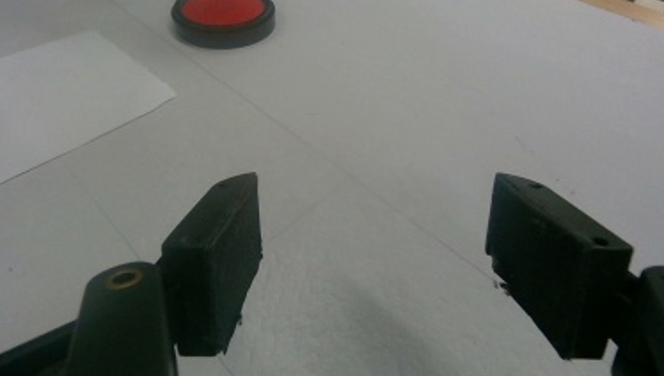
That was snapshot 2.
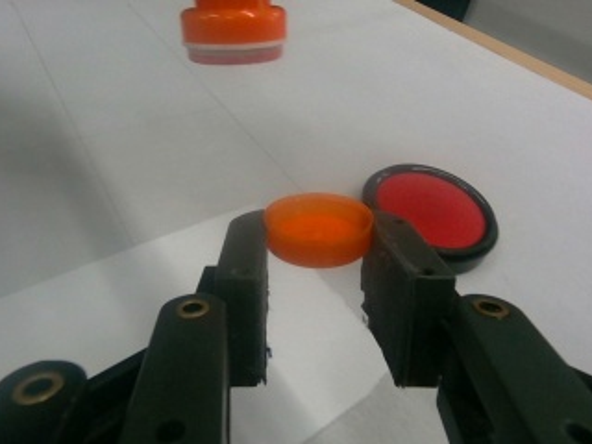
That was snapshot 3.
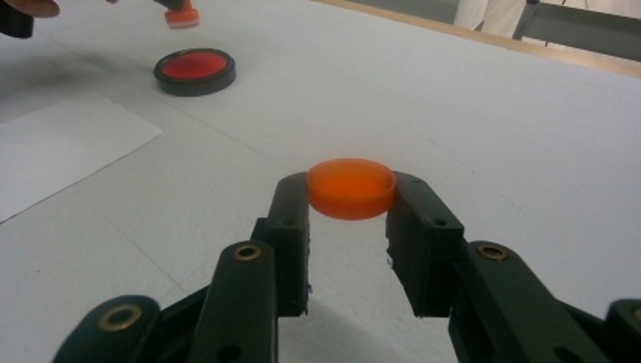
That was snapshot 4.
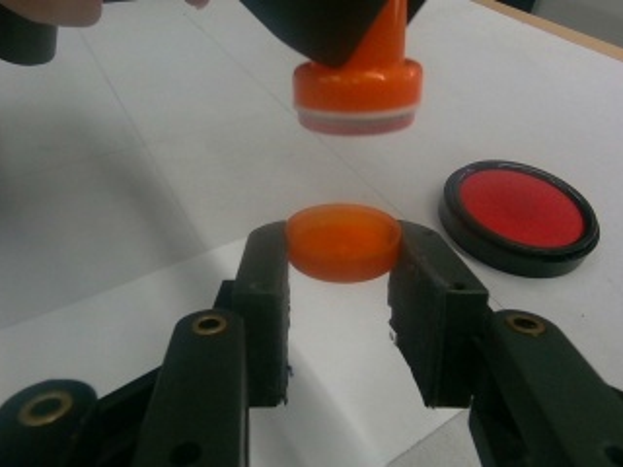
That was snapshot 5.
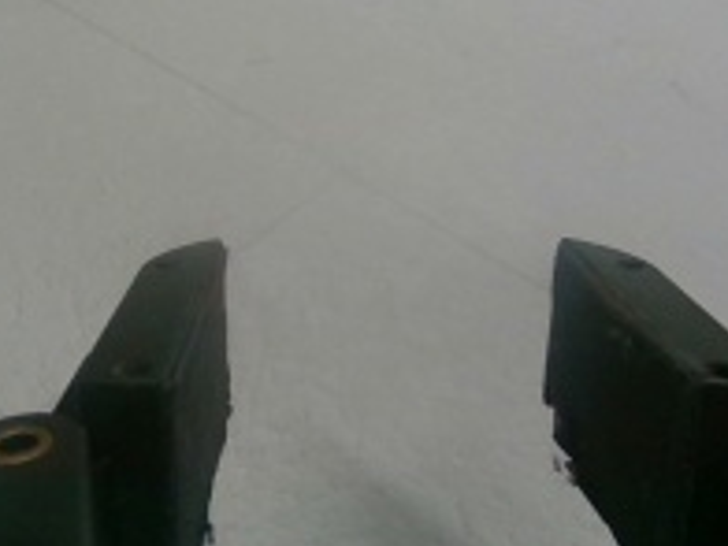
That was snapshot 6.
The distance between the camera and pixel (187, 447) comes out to 8 centimeters.
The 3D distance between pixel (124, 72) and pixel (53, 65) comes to 2 centimeters.
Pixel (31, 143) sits 19 centimeters from the camera.
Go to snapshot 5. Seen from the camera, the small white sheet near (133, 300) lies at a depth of 16 centimeters.
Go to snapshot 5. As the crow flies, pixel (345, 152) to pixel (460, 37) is 22 centimeters.
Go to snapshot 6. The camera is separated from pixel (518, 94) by 21 centimeters.
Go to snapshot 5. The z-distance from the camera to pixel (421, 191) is 22 centimeters.
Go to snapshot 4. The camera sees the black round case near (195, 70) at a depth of 28 centimeters.
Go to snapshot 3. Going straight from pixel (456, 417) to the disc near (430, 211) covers 15 centimeters.
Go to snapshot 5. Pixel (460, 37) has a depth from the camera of 38 centimeters.
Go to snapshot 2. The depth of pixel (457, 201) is 18 centimeters.
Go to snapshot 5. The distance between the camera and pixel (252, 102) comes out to 27 centimeters.
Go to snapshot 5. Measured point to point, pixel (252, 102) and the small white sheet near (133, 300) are 16 centimeters apart.
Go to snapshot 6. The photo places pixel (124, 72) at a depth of 21 centimeters.
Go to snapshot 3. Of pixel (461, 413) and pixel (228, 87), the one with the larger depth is pixel (228, 87).
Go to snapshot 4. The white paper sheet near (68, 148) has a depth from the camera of 22 centimeters.
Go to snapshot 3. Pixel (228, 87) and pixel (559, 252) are 23 centimeters apart.
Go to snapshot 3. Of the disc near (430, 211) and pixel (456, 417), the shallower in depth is pixel (456, 417).
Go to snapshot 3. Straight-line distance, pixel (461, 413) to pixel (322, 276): 12 centimeters.
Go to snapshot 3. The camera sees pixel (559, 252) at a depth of 21 centimeters.
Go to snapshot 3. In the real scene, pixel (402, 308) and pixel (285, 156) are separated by 18 centimeters, point to point.
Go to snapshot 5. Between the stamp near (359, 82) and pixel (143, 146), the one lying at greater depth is pixel (143, 146).
